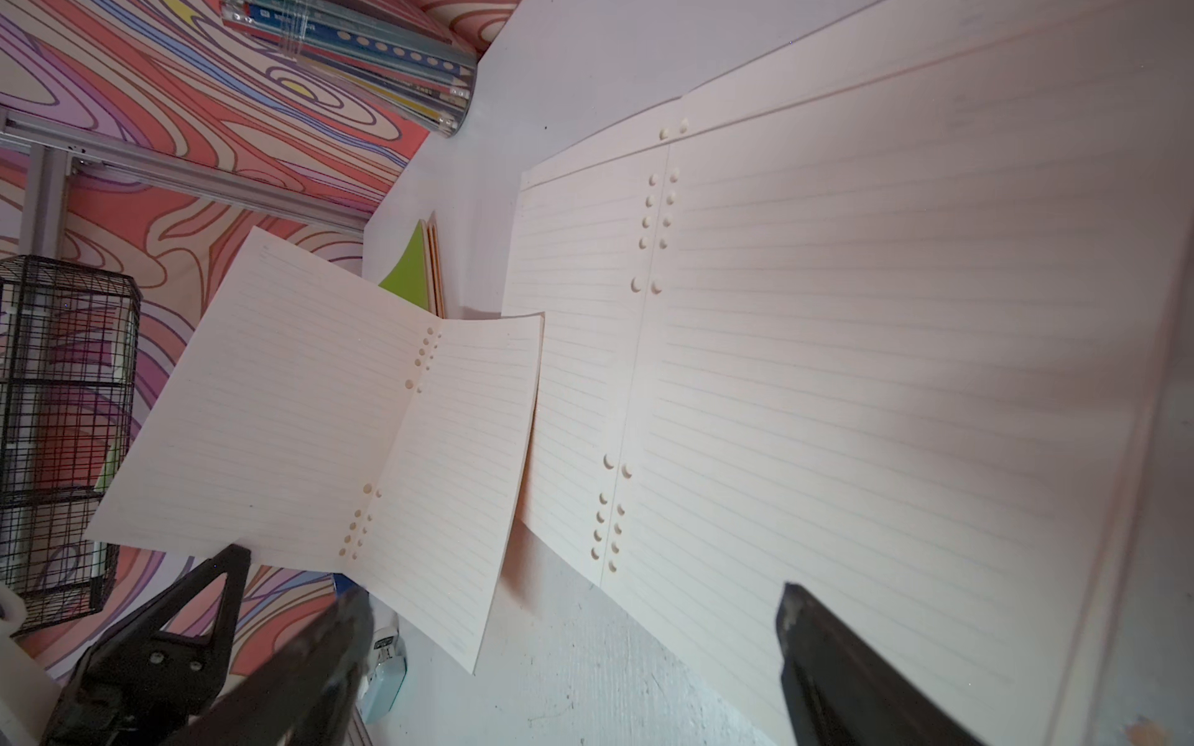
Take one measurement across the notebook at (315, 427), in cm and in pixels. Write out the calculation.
Actual size ≈ 24.9 cm
Edge pixels: (170, 377), (516, 498)
Apparent size = sqrt((516 - 170)^2 + (498 - 377)^2) = 367 px
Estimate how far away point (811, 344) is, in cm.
15.0
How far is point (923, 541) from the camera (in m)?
0.12
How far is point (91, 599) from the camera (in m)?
0.46
